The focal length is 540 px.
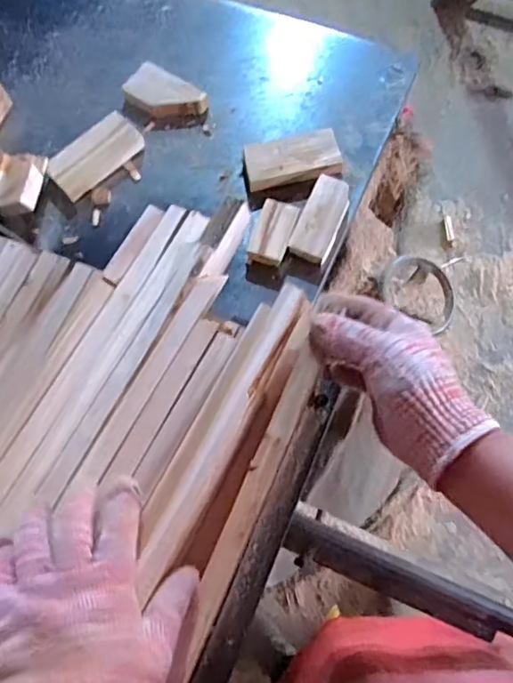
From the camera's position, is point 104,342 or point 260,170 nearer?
point 104,342

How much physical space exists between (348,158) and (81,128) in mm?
317

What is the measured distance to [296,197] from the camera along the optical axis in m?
0.610

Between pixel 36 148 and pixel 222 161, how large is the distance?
21.9 cm

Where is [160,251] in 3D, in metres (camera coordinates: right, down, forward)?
(-0.081, -0.077, 0.458)

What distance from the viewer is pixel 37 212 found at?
0.594 m

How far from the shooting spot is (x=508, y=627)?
0.483m

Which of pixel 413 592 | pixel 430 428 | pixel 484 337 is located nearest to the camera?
pixel 430 428

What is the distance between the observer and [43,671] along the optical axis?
0.996 ft

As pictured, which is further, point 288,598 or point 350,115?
point 288,598

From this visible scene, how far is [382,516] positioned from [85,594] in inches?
40.81

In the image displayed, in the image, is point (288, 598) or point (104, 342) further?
point (288, 598)

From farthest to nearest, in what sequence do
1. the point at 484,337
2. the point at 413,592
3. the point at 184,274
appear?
the point at 484,337
the point at 413,592
the point at 184,274

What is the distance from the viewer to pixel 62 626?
1.033 feet

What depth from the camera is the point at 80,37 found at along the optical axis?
27.35 inches

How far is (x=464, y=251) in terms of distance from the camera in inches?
60.42

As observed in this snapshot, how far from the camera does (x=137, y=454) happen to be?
1.322ft

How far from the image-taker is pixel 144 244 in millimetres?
463

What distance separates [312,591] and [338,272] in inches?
35.05

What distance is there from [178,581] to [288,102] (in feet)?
1.766

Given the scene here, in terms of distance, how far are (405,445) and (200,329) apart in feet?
0.589

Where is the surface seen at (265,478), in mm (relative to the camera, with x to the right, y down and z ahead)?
(7, 101, 397)

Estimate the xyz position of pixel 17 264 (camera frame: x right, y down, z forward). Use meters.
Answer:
(-0.229, -0.074, 0.514)
